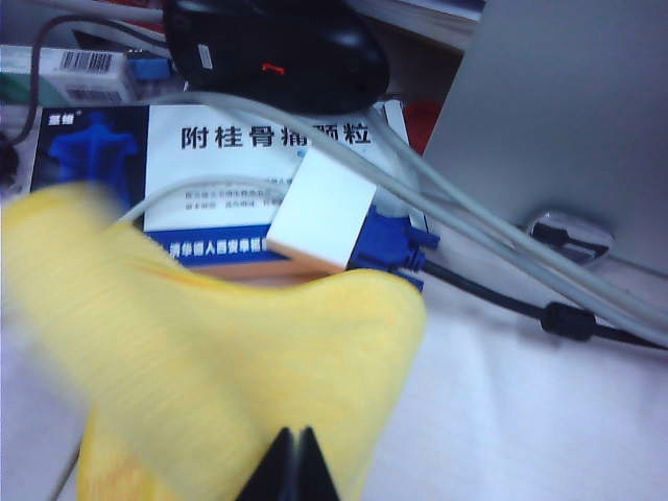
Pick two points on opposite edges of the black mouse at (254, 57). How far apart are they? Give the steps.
Physical size ≈ 11.0 cm
Endpoints: (171, 57), (386, 57)
Size in the image = 386 − 171 = 215 px
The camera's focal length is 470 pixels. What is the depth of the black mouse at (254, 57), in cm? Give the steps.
Distance = focal length × physical size / size in the image = 470 × 11.0 / 215 = 24.0 cm
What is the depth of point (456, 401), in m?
0.23
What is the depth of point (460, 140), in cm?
22.7
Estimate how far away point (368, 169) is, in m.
0.23
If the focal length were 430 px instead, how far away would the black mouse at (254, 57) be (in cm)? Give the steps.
Distance = focal length × physical size / size in the image = 430 × 11.0 / 215 = 22.0 cm
